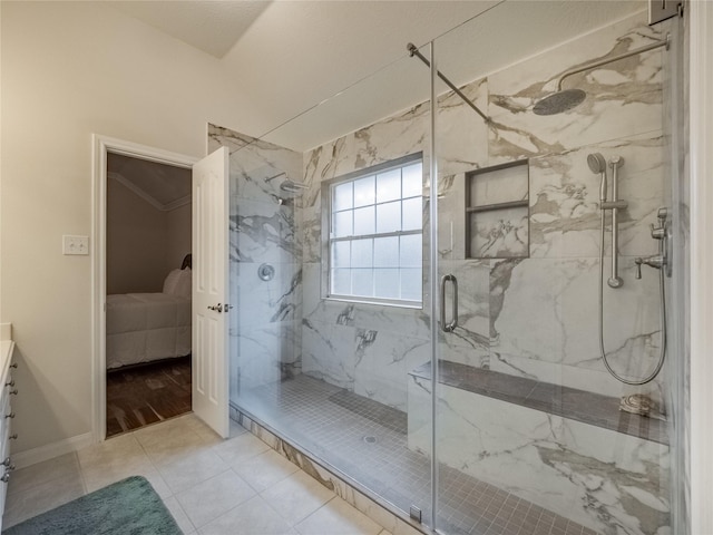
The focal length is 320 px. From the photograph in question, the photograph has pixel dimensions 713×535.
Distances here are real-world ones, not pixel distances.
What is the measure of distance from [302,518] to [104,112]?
2715 mm

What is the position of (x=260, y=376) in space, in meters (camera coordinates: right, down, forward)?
(-0.84, 0.95, 2.77)

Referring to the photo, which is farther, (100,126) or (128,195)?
(128,195)

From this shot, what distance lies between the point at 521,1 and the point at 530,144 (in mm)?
742

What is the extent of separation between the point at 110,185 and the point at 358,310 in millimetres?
5543

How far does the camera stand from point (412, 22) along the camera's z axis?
196 cm

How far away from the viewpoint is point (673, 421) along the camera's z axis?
113 cm

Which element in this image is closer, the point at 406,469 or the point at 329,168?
the point at 406,469

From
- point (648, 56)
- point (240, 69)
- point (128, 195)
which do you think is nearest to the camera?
point (648, 56)

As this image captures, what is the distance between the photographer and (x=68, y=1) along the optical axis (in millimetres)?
1981

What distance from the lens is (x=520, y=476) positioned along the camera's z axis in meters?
1.56

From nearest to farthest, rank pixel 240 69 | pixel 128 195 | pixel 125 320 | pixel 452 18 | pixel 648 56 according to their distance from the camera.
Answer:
pixel 648 56 < pixel 452 18 < pixel 240 69 < pixel 125 320 < pixel 128 195

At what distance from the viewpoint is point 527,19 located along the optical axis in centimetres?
177

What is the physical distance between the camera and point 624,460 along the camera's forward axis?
135cm

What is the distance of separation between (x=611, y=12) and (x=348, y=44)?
1505 mm

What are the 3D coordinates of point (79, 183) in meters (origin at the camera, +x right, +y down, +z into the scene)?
(-1.78, -0.54, 2.03)

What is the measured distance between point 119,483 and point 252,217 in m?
1.99

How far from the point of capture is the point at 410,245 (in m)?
2.54

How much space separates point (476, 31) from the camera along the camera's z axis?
186 centimetres

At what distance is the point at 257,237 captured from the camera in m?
2.89

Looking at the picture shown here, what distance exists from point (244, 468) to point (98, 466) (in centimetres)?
85

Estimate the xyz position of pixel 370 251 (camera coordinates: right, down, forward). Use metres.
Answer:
(0.12, -0.14, 2.83)
